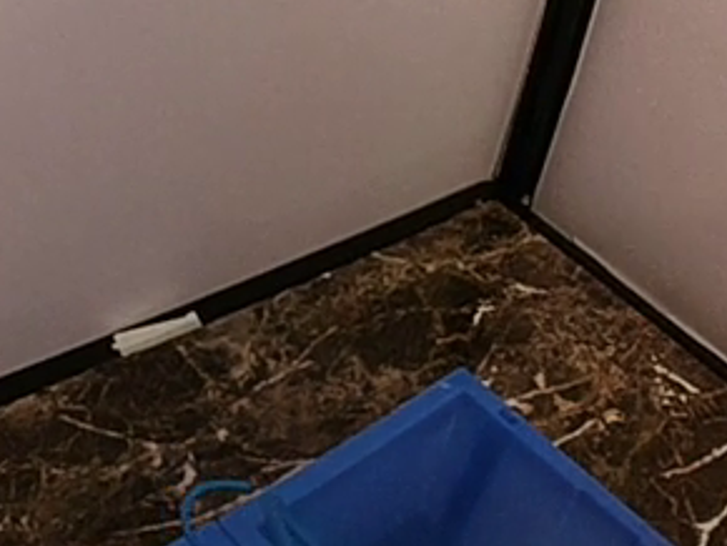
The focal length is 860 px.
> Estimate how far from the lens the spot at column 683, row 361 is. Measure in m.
About 0.621 m
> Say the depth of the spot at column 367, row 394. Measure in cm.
About 55.5 cm
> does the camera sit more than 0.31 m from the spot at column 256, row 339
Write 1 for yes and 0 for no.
1
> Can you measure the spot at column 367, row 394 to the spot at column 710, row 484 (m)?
About 0.240 m
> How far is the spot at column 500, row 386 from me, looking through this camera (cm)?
About 57.9 cm
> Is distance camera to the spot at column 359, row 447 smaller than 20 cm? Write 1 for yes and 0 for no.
0
